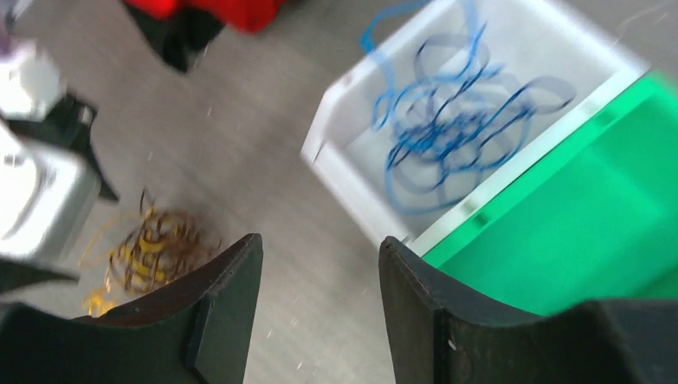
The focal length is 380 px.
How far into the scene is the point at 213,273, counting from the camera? 0.100m.
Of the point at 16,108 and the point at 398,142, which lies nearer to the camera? The point at 16,108.
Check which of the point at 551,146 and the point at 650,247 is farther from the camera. The point at 650,247.
